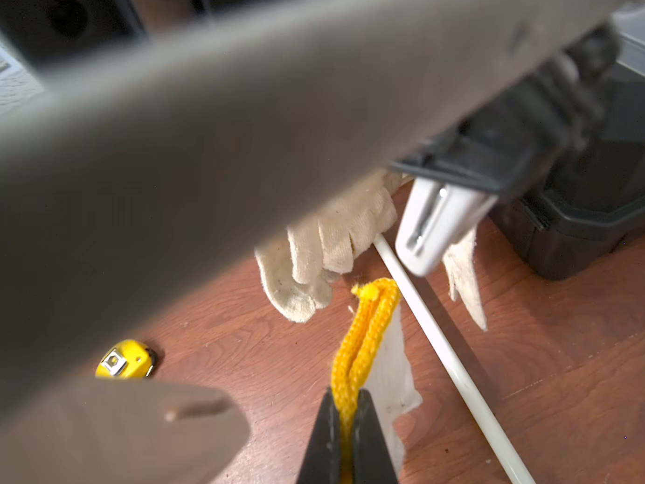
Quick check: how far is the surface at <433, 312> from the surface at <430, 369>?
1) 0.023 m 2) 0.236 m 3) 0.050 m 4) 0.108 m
3

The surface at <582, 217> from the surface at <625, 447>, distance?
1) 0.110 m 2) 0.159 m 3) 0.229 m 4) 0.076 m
2

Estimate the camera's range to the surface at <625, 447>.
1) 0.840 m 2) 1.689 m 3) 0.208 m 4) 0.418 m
3

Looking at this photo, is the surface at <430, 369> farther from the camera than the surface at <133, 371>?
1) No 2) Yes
1

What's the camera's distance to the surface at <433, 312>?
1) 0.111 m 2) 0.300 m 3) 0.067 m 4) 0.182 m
2

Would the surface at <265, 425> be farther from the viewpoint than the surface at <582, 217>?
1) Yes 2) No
1

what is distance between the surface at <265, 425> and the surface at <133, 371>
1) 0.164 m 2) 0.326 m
1

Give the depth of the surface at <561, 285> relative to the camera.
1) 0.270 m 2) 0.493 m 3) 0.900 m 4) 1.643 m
1

